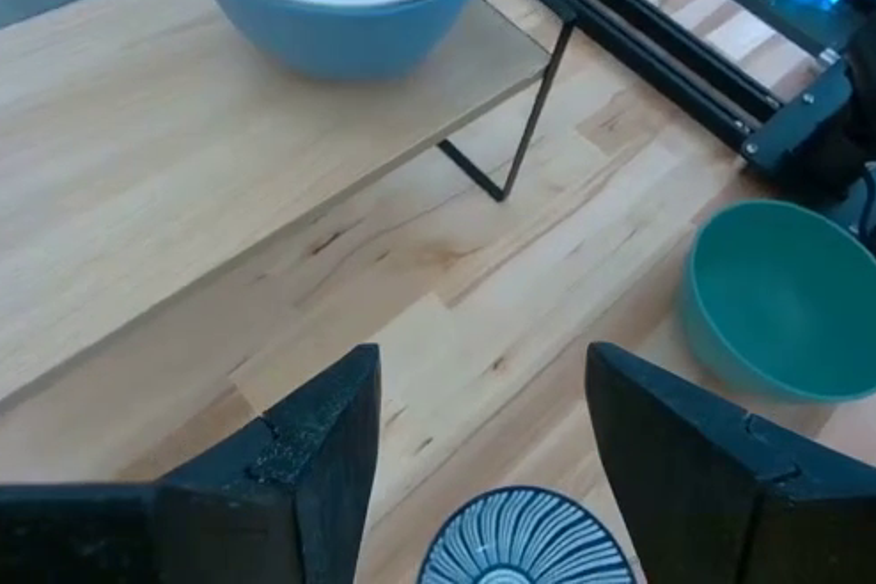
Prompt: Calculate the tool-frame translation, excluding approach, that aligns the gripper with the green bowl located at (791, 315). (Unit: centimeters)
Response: Right: 27.7 cm and down: 13.4 cm.

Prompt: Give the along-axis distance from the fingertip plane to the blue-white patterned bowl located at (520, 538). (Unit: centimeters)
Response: 16.8 cm.

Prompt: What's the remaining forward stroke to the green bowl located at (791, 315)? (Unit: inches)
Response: 12.7 in.

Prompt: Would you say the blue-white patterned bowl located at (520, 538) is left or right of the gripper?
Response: Right.

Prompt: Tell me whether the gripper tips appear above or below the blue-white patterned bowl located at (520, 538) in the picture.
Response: Above.

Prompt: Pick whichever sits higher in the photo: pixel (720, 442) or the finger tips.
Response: The finger tips.

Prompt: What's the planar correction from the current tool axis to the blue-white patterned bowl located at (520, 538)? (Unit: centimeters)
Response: Right: 4.1 cm and down: 21.0 cm.

